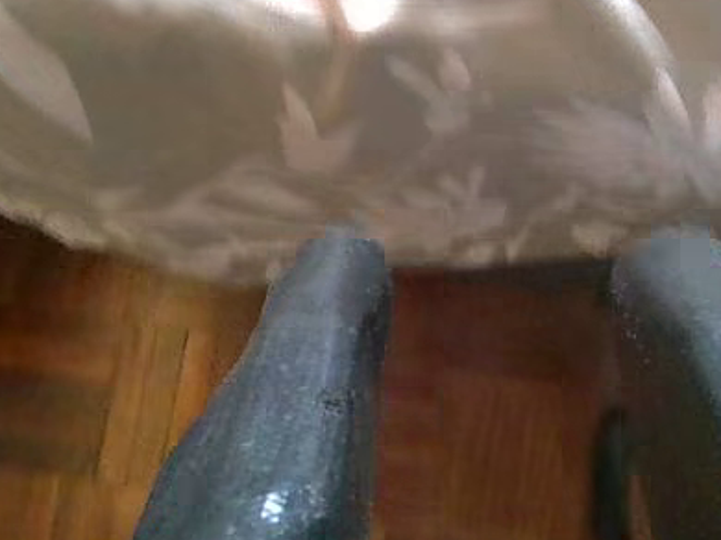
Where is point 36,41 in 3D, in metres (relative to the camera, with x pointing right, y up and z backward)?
(-0.083, 0.059, -0.200)

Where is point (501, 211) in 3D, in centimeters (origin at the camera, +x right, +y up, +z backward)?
(4.2, 1.7, -22.0)

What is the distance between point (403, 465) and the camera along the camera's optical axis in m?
0.658

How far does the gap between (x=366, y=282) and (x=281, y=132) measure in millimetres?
123

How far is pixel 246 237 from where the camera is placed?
0.249 m

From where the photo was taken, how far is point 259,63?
19.2 centimetres

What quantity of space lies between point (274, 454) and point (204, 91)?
0.512 ft

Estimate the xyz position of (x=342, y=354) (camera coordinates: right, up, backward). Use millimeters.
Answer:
(-2, -8, -70)

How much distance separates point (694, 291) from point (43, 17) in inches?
7.09

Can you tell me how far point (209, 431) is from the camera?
64mm

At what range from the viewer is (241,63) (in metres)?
0.193

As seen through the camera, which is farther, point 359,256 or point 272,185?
point 272,185

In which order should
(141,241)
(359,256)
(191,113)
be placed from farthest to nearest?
(141,241)
(191,113)
(359,256)

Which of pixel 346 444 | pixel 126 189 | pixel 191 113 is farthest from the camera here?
pixel 126 189

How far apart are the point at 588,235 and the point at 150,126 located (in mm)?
134

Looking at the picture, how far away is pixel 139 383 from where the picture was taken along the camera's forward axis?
2.253 ft

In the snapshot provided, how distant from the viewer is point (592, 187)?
0.676 ft

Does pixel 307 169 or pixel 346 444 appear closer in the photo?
pixel 346 444

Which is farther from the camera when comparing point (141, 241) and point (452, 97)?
point (141, 241)

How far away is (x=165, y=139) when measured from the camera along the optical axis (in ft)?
0.700

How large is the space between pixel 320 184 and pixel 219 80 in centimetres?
4.0

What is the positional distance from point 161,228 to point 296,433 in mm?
199

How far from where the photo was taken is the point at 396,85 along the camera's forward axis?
18.6 centimetres
